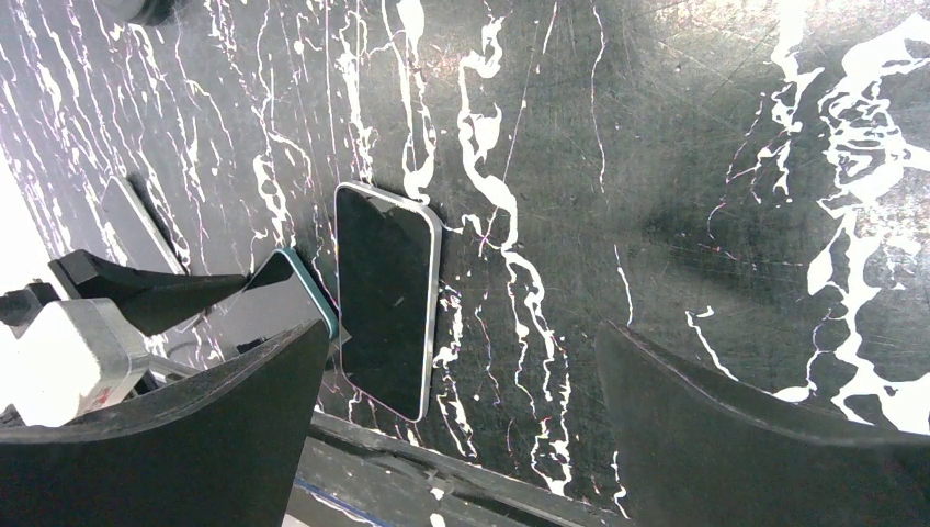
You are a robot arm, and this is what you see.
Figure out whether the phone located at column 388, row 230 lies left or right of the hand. That's left.
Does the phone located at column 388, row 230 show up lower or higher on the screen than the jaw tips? The phone located at column 388, row 230 is higher in the picture.
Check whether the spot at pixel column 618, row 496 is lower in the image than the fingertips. Yes.
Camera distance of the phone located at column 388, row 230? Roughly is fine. 25 cm, roughly.
